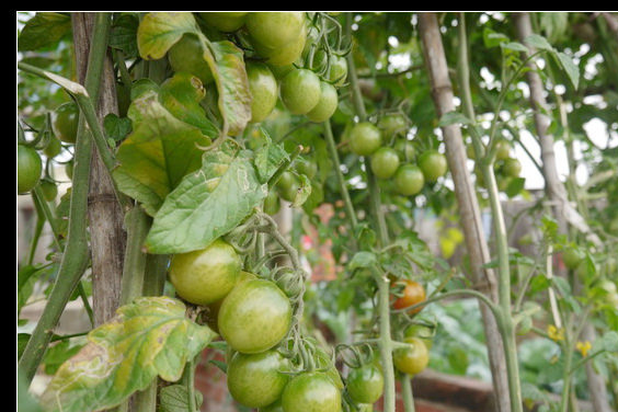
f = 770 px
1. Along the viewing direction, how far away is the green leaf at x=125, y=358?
~0.281 m
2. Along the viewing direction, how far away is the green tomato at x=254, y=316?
~0.304 m
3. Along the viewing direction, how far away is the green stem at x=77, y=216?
~0.312 m
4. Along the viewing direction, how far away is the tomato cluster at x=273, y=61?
~0.329 m
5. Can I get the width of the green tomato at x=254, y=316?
~0.028 m
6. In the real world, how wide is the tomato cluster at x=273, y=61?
~0.070 m
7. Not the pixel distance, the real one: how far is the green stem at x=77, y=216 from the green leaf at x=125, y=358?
~0.069 m
